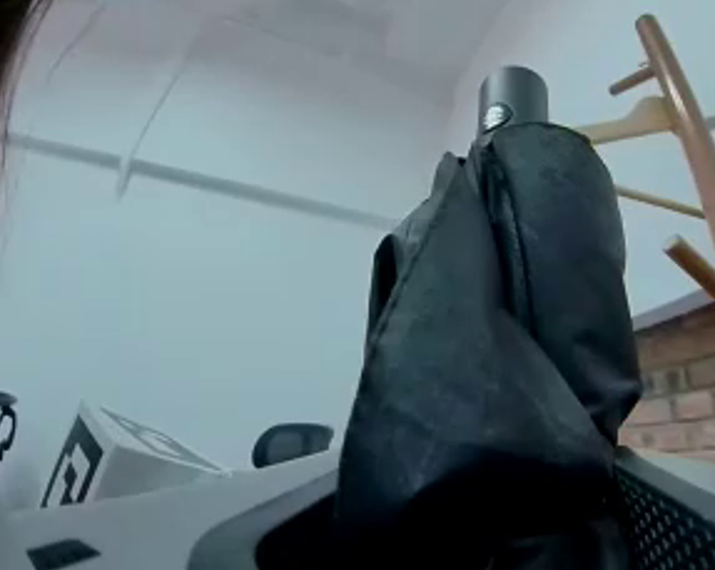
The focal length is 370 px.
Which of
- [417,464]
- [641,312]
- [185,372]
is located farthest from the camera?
[185,372]

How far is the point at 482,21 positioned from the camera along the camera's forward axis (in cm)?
156.7

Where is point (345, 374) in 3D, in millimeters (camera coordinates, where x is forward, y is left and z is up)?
(1455, 54, -332)

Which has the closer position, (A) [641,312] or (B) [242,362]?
(A) [641,312]

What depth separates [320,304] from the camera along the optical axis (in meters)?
1.550

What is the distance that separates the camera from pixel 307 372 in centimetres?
145.5

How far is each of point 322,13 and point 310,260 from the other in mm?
1314

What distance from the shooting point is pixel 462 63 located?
1.825 metres

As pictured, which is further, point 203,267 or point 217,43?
point 217,43

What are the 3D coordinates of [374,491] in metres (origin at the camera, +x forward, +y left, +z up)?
(0.081, -0.001, -0.045)

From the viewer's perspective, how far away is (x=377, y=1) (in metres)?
1.661

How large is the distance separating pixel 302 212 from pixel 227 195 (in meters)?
0.327

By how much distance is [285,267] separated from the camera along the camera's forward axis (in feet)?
5.241

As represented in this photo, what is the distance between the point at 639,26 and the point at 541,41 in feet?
3.102

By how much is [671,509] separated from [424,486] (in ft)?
0.180

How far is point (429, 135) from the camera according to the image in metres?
1.896

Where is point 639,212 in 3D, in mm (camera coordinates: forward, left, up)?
(542, -499, 132)

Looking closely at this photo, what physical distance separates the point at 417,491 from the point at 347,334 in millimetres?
1445

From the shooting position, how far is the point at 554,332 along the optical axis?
3.44 inches

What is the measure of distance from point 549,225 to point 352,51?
227.0cm

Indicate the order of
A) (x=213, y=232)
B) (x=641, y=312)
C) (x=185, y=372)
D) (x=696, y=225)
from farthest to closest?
(x=213, y=232) > (x=185, y=372) > (x=641, y=312) > (x=696, y=225)

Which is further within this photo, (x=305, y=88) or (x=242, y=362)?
(x=305, y=88)

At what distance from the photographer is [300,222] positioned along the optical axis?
1.668 metres
